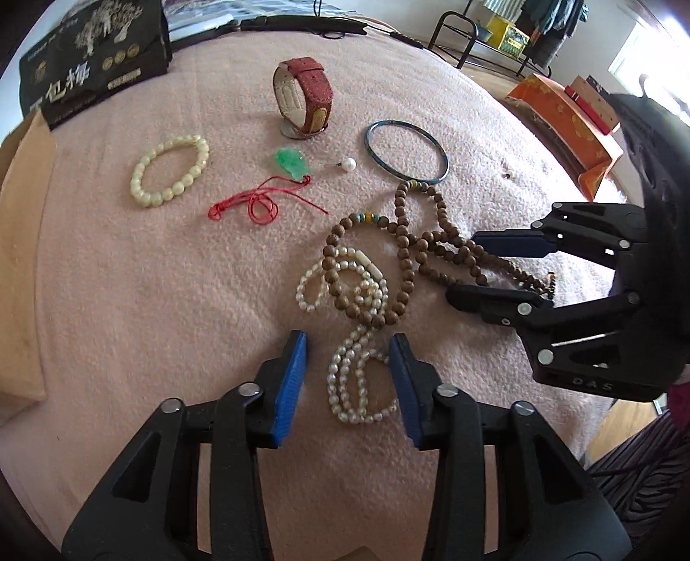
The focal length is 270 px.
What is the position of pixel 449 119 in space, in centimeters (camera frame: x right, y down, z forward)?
(10.6, -15.5, 22.4)

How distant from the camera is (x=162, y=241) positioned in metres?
0.119

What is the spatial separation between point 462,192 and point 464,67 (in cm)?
193.4

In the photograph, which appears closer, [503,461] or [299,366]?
[503,461]

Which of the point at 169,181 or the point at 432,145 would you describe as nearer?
the point at 169,181

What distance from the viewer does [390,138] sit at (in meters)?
0.188

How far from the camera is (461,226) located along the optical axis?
165 millimetres

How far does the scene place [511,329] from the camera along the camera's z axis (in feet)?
0.461

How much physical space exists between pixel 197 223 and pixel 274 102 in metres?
0.130

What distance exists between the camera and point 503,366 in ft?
0.426

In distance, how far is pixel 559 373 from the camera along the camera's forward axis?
0.075 meters

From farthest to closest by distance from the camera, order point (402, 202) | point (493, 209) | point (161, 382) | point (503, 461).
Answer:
point (493, 209) > point (402, 202) > point (161, 382) > point (503, 461)

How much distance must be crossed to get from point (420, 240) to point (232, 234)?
103mm

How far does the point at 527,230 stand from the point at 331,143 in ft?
0.470

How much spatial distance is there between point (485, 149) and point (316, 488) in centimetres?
29.2

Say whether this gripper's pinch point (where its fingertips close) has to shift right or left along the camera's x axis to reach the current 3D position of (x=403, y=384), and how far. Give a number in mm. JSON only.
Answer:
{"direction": "right", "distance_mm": 21}

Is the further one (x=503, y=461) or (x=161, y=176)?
(x=161, y=176)

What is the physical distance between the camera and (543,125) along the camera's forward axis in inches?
41.99

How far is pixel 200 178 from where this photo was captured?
140 mm

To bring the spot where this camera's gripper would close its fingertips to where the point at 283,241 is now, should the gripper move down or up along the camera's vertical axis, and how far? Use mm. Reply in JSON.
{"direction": "up", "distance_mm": 50}

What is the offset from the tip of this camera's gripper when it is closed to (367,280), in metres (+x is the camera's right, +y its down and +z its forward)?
(0.011, -0.031, 0.003)

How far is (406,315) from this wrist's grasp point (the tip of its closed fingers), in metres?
0.034

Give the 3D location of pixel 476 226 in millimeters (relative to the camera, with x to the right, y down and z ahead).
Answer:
(92, -32, 168)

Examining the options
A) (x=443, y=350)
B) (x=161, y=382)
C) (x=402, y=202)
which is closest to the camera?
(x=161, y=382)

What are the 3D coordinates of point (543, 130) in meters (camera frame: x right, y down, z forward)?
(1.180, -0.844, 1.089)

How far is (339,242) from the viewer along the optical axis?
0.140 meters

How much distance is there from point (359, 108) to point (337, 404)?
218mm
